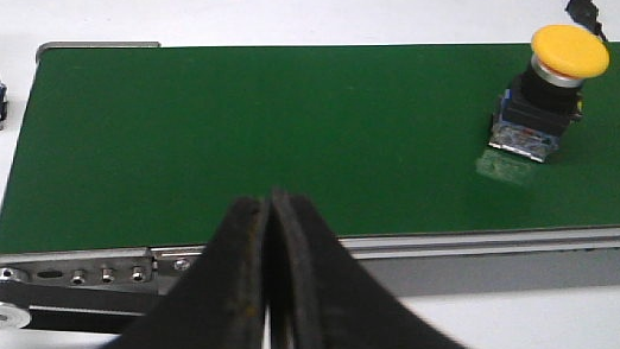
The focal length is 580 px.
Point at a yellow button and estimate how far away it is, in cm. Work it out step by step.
Position in the image: (567, 49)
Edges: (535, 51), (607, 51)
Span in pixels = 607 - 535 = 72 px
Real span: about 3.7 cm
Distance = focal length * real span / span in pixels = 580 * 3.7 / 72 = 29.8 cm
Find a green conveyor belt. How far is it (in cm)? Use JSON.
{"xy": [141, 139], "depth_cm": 33.8}
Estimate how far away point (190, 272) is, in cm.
8.4
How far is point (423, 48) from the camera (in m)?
0.408
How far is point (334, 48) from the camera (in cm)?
40.3
